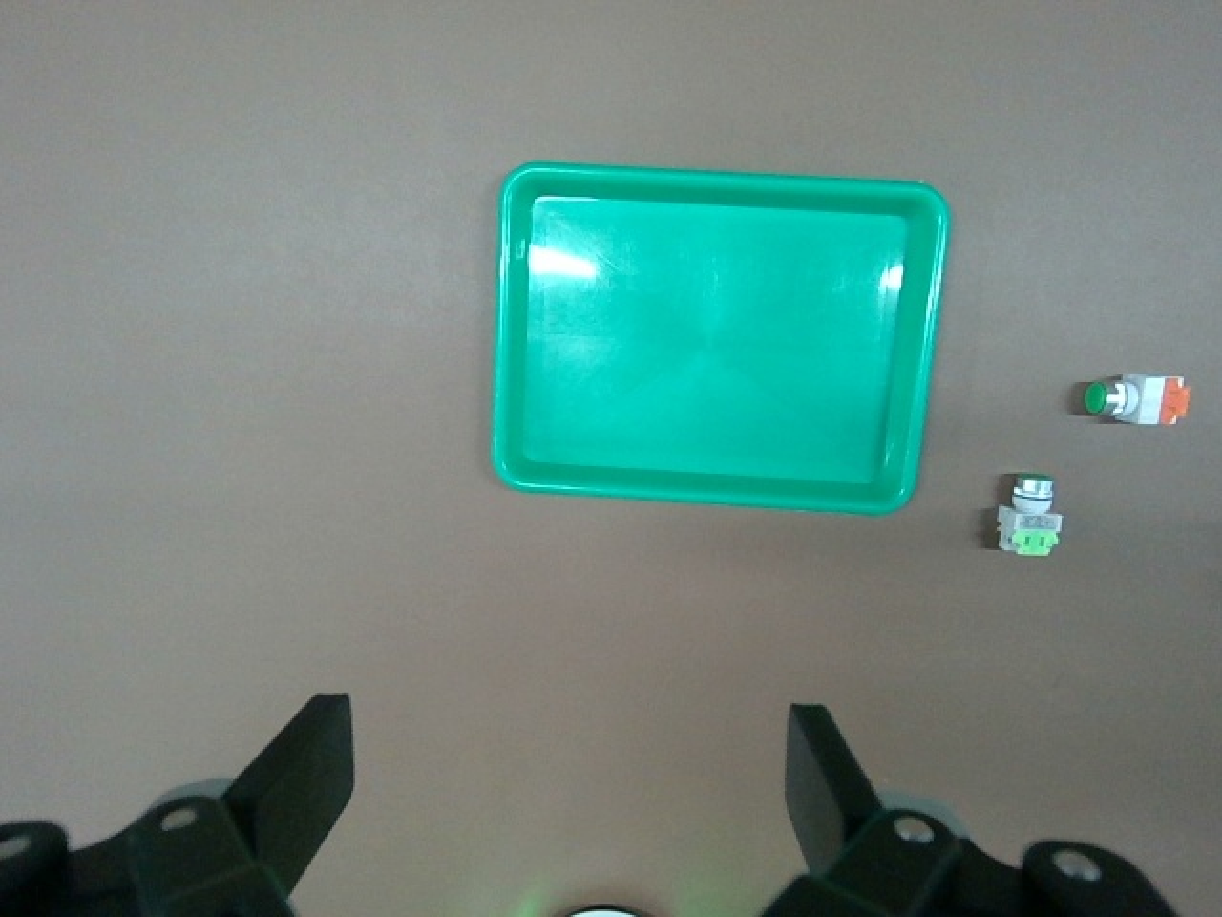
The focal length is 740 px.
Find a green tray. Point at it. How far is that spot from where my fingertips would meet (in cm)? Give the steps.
Where the fingertips would meet: pixel (570, 746), depth ≈ 16.4 cm
Green tray: pixel (715, 335), depth ≈ 59.2 cm
Ahead = object depth - fingertip depth = 59.2 - 16.4 = 42.8 cm
Right of the fingertips ≈ 8.9 cm
Down from the fingertips ≈ -16.7 cm
Distance = √(ahead² + right² + down²) = √(42.8² + 8.9² + (-16.7)²) = 46.8 cm
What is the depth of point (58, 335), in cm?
61.0
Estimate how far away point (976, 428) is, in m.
0.599
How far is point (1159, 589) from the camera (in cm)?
61.8
